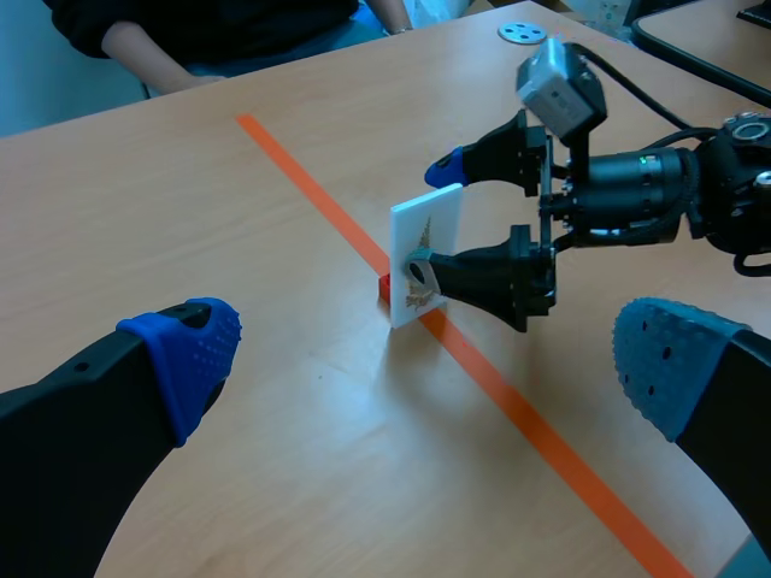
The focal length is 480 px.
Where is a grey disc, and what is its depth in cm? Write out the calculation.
Position in the image: (521, 33)
Endpoints: (499, 33), (545, 33)
Span in pixels = 545 − 499 = 46 px
Actual span ≈ 7.4 cm
Distance from the camera = focal length × actual span ÷ span in pixels = 480 × 7.4 ÷ 46 = 77.2 cm
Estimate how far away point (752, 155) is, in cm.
23.7
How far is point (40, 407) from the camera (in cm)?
6.6
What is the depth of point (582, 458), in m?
0.313
